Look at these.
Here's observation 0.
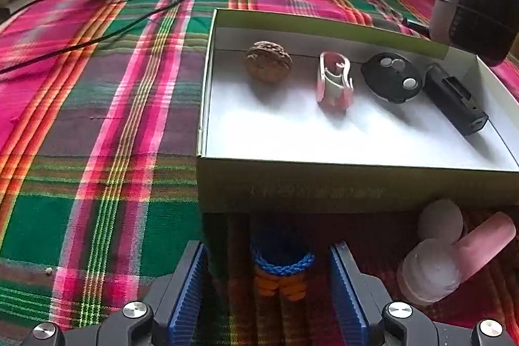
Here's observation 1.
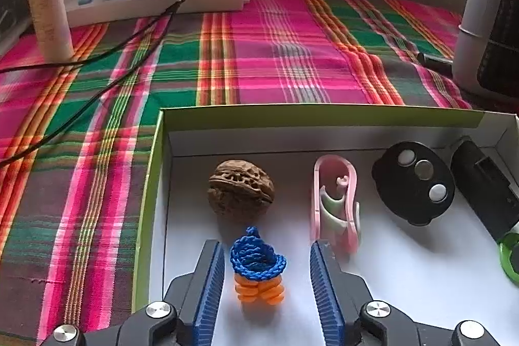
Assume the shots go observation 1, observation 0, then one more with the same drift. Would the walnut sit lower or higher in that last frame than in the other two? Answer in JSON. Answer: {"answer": "higher"}
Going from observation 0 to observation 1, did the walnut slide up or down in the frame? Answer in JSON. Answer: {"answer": "down"}
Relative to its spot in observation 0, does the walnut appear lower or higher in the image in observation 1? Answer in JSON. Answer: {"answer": "lower"}
